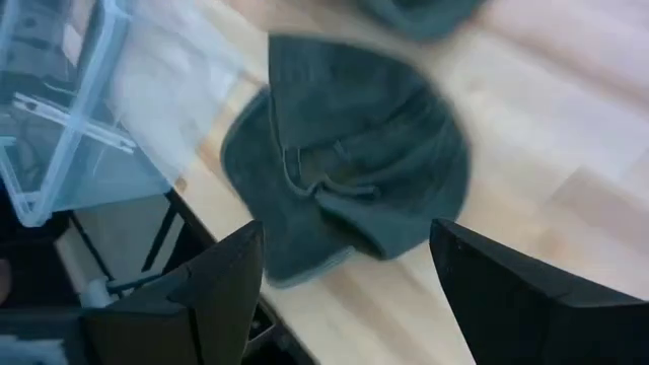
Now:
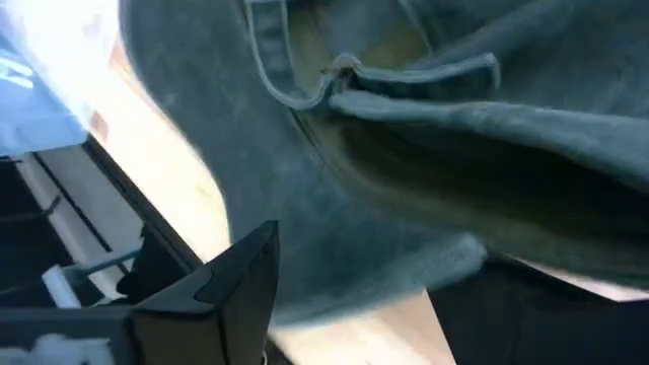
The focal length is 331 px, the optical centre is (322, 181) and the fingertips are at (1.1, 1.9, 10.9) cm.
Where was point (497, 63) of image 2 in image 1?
[379, 189]
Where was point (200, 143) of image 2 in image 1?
[249, 203]
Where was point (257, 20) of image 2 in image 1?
[286, 155]
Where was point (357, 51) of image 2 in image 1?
[333, 171]
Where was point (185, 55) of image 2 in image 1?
[249, 160]
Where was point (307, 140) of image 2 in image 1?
[304, 210]
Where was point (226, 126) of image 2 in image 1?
[264, 194]
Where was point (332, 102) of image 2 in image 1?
[315, 195]
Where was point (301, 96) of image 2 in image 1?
[303, 188]
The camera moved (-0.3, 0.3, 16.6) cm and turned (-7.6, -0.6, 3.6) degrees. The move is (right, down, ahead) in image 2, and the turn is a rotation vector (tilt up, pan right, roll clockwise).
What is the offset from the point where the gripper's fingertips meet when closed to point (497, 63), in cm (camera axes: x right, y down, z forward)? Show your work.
In image 1: (379, 189)
Lens distortion: small
With the camera's turn undone = (379, 189) rotated by (7.6, 0.6, -3.6) degrees = (382, 141)
Parallax in x = 382 - 497 = -115 px
Pixels from centre = 382 - 322 = 60 px
Depth = (focal length * move right - pixels from centre * move ahead) / parallax = (331 * (-0.3) - 60 * 16.6) / (-115) = (-99.3 - 996) / (-115) = -1095.3 / (-115) = 9.5 cm
Right of the camera = (x - centre x) * depth / focal length = (497 - 322) * 9.5 / 331 = 5.0 cm
Down from the camera = (y - centre y) * depth / focal length = (63 - 181) * 9.5 / 331 = -3.4 cm
Offset = (right, down, depth) - fingertips = (5.0, -3.4, 9.5) - (1.1, 1.9, 10.9) = (3.9, -5.3, -1.4) cm
Between the fingers? no
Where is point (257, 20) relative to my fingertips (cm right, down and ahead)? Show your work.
In image 1: (286, 155)
Lens distortion: small
With the camera's turn undone = (286, 155) rotated by (7.6, 0.6, -3.6) degrees = (286, 112)
Parallax in y = 112 - 20 = 92 px
Pixels from centre = 112 - 181 = -69 px
Depth = (focal length * move down - pixels from centre * move ahead) / parallax = (331 * 0.3 - (-69) * 16.6) / 92 = (99.3 - (-1145.4)) / 92 = 1244.7 / 92 = 13.5 cm
Right of the camera = (x - centre x) * depth / focal length = (257 - 322) * 13.5 / 331 = -2.7 cm
Down from the camera = (y - centre y) * depth / focal length = (20 - 181) * 13.5 / 331 = -6.6 cm
Offset = (right, down, depth) - fingertips = (-2.7, -6.6, 13.5) - (1.1, 1.9, 10.9) = (-3.8, -8.5, 2.6) cm
Between the fingers? no
